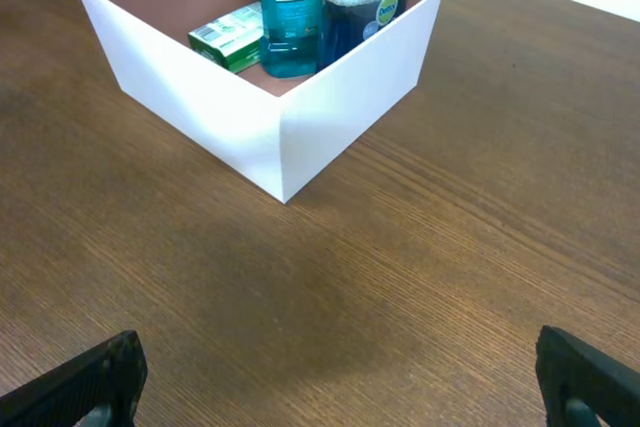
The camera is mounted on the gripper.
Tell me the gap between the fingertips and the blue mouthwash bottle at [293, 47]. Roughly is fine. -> 12 inches.
